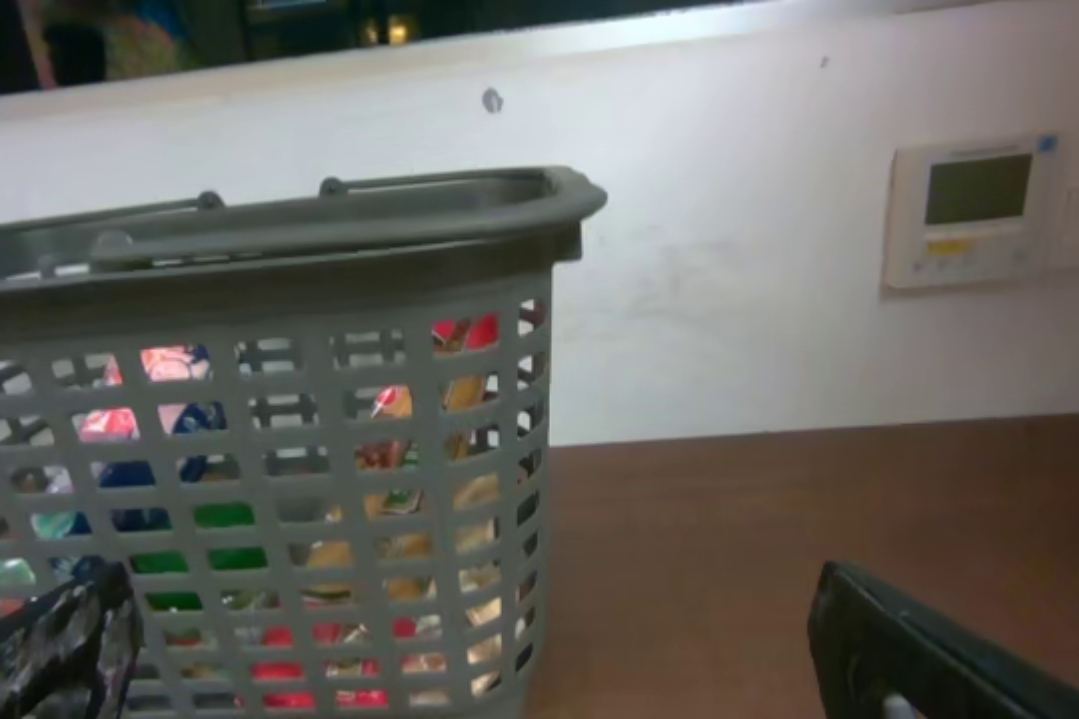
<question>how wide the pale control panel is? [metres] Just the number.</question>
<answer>0.142</answer>
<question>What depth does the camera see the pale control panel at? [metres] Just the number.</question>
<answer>0.554</answer>
